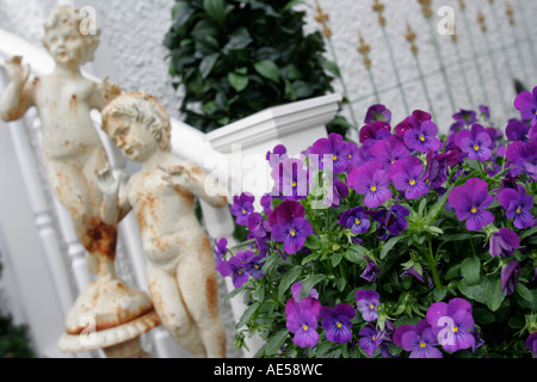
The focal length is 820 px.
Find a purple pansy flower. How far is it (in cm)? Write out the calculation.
Pixel: (452, 324)
Opposite edges: (443, 302), (462, 349)
Span in pixels = sqrt((462 - 443)^2 + (349 - 302)^2) = 51 px
Physical span: about 4.1 cm
Depth = focal length * physical span / span in pixels = 820 * 4.1 / 51 = 65.9 cm
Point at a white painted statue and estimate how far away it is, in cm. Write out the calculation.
Pixel: (166, 221)
Opposite edges: (128, 94), (207, 355)
Span in pixels = sqrt((207 - 128)^2 + (355 - 94)^2) = 273 px
Physical span: about 32.1 cm
Depth = focal length * physical span / span in pixels = 820 * 32.1 / 273 = 96.4 cm
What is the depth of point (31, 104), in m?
1.009
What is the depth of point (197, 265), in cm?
96.9
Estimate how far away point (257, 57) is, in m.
1.273
